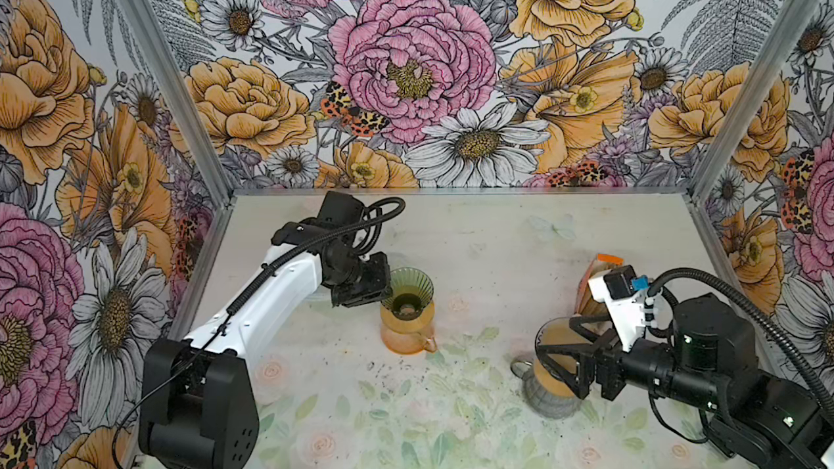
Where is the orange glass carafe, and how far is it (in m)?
(405, 343), 0.960 m
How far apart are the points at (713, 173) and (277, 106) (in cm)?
104.3
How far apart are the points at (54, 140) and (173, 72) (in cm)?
33.7
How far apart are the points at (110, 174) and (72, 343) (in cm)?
28.8
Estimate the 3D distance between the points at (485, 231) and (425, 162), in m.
0.23
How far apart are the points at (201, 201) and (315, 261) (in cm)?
73.3
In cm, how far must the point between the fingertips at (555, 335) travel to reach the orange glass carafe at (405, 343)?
37.5
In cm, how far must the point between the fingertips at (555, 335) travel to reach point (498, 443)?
29.5
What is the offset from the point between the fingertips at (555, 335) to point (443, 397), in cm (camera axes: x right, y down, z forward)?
-14.8, 15.9, 24.2
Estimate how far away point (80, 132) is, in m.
0.79
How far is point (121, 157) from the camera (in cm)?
89.3
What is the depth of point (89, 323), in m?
0.81
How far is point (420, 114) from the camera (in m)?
1.12
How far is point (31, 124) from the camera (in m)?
0.69
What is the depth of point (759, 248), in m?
1.06
